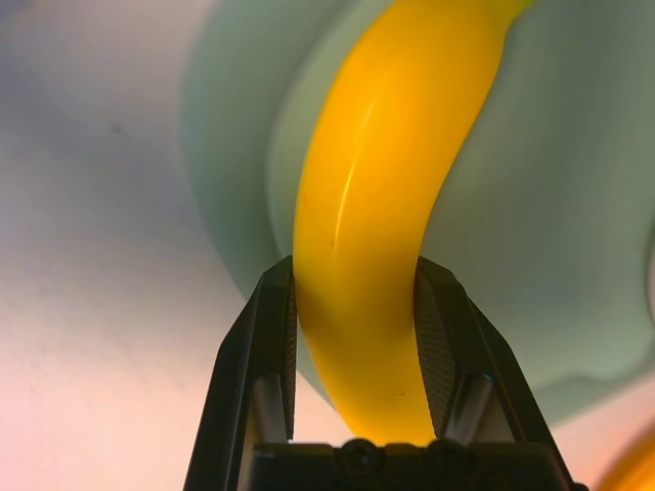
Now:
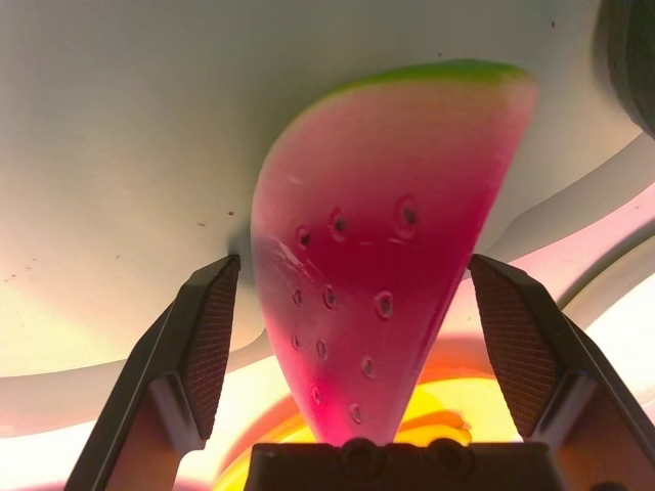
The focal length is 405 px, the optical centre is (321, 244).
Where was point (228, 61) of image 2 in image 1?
[629, 145]
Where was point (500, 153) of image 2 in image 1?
moved
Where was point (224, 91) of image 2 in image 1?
[624, 167]
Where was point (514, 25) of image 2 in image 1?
out of view
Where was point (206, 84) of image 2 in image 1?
[613, 165]
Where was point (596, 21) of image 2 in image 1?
out of view
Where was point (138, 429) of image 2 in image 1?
on the gripper
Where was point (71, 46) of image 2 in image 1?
[535, 160]
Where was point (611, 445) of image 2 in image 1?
on the gripper
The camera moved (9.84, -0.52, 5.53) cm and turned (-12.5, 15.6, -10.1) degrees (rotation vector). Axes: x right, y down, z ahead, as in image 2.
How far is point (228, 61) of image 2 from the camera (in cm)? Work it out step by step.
In image 1: (629, 145)
Lens distortion: small
Without the rotation = (629, 145) rotated by (12.5, -15.6, 10.1) degrees = (512, 112)
Disparity in x = 512 - 228 = 284 px
Pixels from centre = 512 - 321 = 191 px
Depth = (focal length * move right - pixels from centre * move ahead) / disparity = (405 * 9.84 - 191 * 5.53) / 284 = (3985.2 - 1056.23) / 284 = 2928.97 / 284 = 10.3 cm
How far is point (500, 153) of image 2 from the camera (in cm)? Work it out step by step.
In image 1: it moved, so can't triangulate
Estimated depth ~ 7.4 cm
